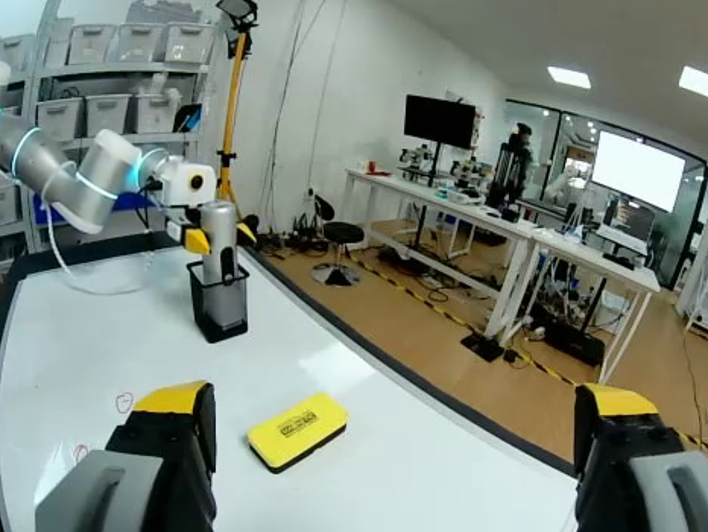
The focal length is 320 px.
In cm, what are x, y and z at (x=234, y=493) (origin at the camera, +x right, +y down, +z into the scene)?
(-12.3, 21.8, 23.7)

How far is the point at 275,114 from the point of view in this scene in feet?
7.97

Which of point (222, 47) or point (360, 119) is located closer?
point (222, 47)

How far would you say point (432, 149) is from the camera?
3651mm

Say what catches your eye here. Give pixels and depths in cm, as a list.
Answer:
- yellow eraser (295, 430): 29.7 cm

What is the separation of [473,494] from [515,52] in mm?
4637

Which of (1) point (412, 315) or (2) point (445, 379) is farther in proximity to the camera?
(1) point (412, 315)

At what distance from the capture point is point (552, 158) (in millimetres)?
4545

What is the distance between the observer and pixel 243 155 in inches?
94.45

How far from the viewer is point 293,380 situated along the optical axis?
1.307 feet

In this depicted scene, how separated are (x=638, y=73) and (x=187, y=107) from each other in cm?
447.1

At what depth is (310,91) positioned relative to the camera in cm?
254.8

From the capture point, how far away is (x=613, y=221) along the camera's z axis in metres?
1.52

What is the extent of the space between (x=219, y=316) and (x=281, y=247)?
7.759 feet

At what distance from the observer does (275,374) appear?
0.40 metres

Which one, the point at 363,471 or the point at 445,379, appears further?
the point at 445,379

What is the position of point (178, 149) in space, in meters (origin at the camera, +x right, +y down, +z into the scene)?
(-1.284, -0.799, 1.941)

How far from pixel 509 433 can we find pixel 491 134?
5.72 meters
